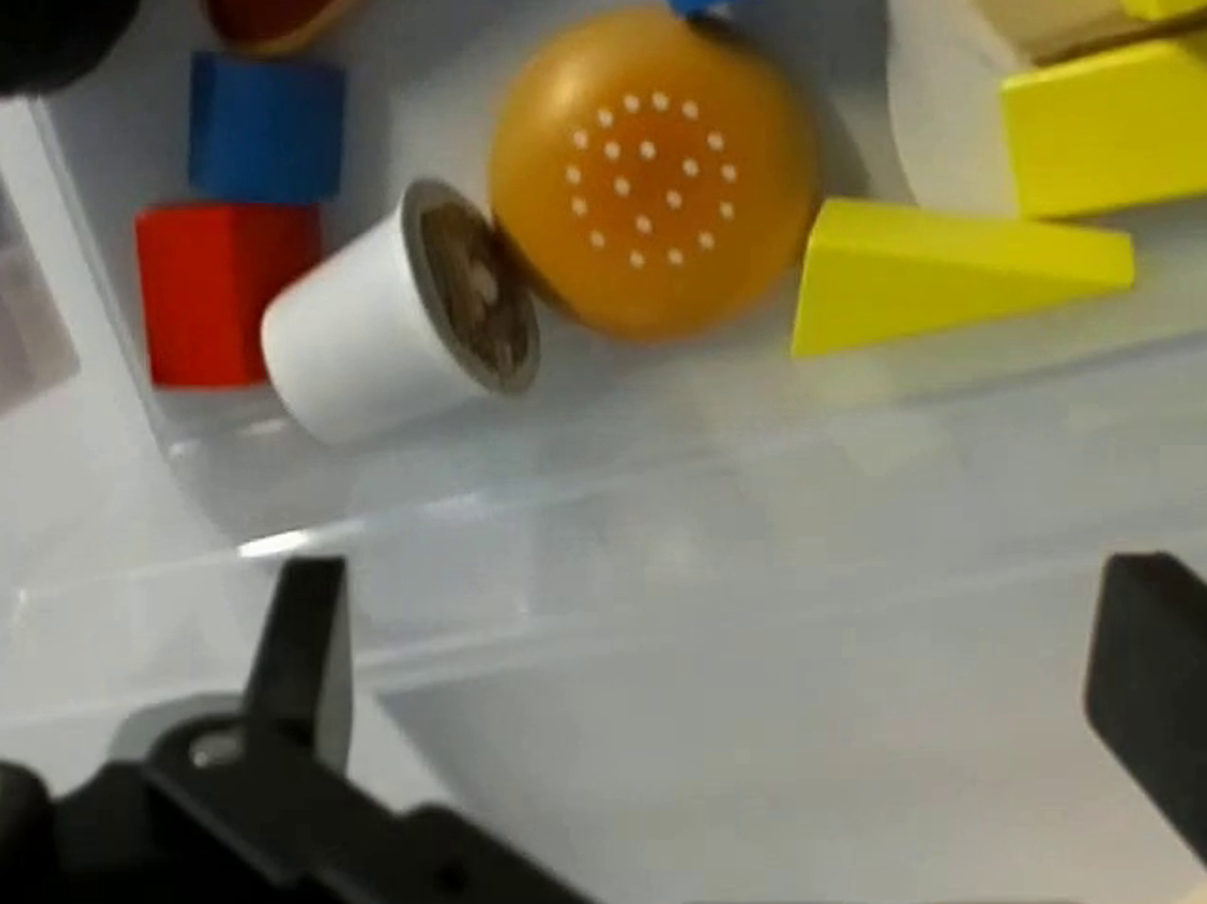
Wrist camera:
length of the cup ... 60mm
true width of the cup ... 41mm
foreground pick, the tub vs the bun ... the bun
